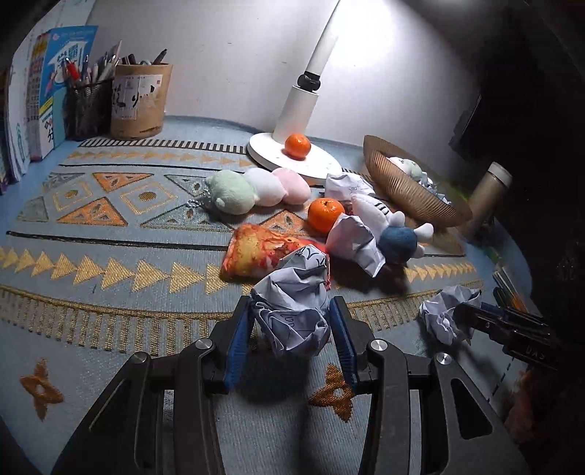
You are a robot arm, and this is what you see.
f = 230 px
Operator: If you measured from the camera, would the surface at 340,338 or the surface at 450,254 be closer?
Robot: surface at 340,338
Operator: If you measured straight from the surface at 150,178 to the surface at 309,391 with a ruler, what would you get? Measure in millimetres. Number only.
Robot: 253
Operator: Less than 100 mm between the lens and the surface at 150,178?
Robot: No
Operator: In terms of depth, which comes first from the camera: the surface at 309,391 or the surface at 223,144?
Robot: surface at 309,391
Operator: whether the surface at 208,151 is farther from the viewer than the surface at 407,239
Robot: Yes
